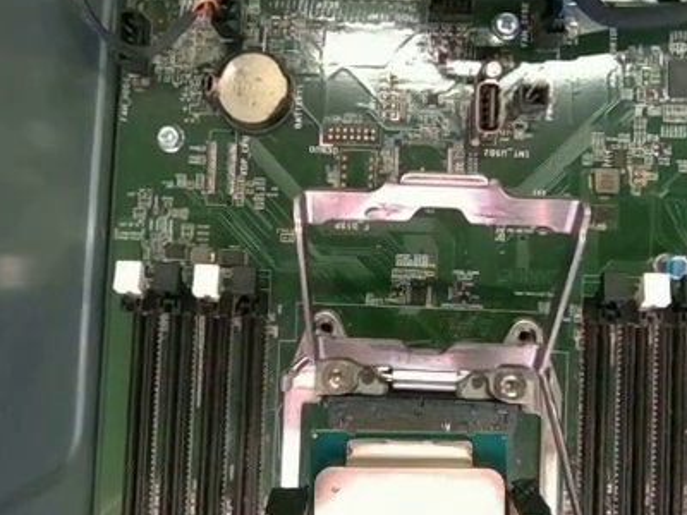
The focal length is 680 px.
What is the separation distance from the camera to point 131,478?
18.9cm

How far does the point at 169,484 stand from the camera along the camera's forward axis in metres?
0.189

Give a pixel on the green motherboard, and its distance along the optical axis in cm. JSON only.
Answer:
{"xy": [390, 122], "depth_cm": 19.2}

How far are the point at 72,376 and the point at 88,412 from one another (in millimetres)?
13

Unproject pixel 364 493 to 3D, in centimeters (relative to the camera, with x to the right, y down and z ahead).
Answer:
(0.5, 5.1, 14.8)

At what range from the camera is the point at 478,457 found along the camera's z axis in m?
0.154

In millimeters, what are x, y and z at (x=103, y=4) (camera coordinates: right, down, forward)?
(-67, -71, 189)

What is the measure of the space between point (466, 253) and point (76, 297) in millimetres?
106

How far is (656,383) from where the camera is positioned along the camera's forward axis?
0.181 metres

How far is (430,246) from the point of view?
0.190m

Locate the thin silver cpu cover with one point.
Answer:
(440, 206)

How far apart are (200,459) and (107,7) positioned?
0.128m

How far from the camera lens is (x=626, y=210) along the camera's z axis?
187mm

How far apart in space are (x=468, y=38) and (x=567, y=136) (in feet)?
0.130

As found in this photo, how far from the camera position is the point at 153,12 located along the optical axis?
7.79 inches

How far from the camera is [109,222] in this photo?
0.649ft
